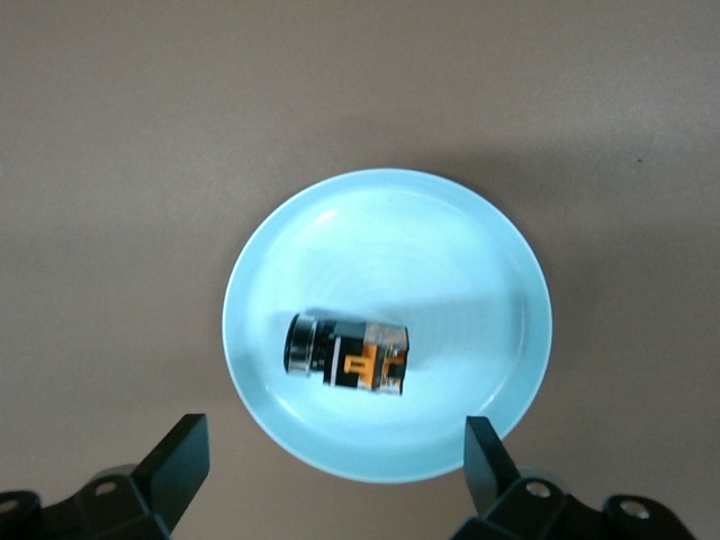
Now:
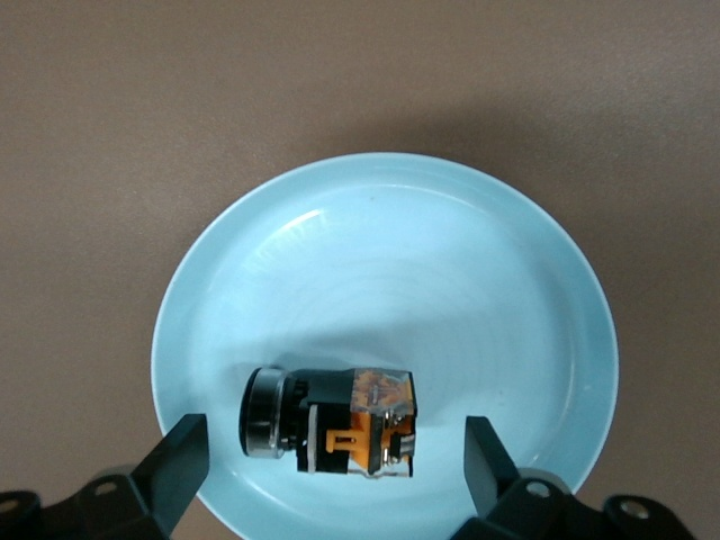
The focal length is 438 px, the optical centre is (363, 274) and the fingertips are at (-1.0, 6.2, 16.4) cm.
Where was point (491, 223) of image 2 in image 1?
[474, 226]
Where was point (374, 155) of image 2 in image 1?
[393, 170]
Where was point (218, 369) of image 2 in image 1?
[268, 313]
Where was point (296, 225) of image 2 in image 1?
[333, 214]
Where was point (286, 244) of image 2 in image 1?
[325, 227]
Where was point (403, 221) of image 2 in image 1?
[410, 218]
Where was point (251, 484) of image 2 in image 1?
[284, 402]
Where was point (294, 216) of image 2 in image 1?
[332, 207]
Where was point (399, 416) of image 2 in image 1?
[396, 351]
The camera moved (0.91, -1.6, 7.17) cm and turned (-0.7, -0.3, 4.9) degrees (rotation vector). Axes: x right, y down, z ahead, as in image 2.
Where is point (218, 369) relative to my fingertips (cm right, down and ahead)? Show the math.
Match in image 1: (268, 313)
Lens distortion: small
Corrected for the turn = (268, 313) rotated by (0.7, 0.3, -4.9) degrees = (274, 315)
Shift in x = 274 - 218 = 56 px
Pixels from centre = 274 - 363 = -89 px
Depth = (focal length * move right - pixels from centre * move ahead) / shift = (438 * 0.91 - (-89) * 7.17) / 56 = (398.58 - (-638.13)) / 56 = 1036.71 / 56 = 18.5 cm
Right of the camera = (x - centre x) * depth / focal length = (218 - 363) * 18.5 / 438 = -6.1 cm
Down from the camera = (y - centre y) * depth / focal length = (369 - 274) * 18.5 / 438 = 4.0 cm
From the fingertips = (right, down, depth) - fingertips = (-6.1, 4.0, 18.5) - (-1.0, 6.2, 16.4) = (-5.1, -2.2, 2.1) cm
Would closing now pinch that exact spot? no
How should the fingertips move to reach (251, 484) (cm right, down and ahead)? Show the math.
Match in image 1: (284, 402)
Lens distortion: small
Corrected for the turn = (284, 402) rotated by (0.7, 0.3, -4.9) degrees = (298, 402)
Shift in y = 402 - 484 = -82 px
Pixels from centre = 402 - 274 = 128 px
Depth = (focal length * move down - pixels from centre * move ahead) / shift = (438 * (-1.6) - 128 * 7.17) / (-82) = (-700.8 - 917.76) / (-82) = -1618.56 / (-82) = 19.7 cm
Right of the camera = (x - centre x) * depth / focal length = (251 - 363) * 19.7 / 438 = -5.0 cm
Down from the camera = (y - centre y) * depth / focal length = (484 - 274) * 19.7 / 438 = 9.4 cm
From the fingertips = (right, down, depth) - fingertips = (-5.0, 9.4, 19.7) - (-1.0, 6.2, 16.4) = (-4.0, 3.2, 3.3) cm
Would closing now pinch that exact spot? no
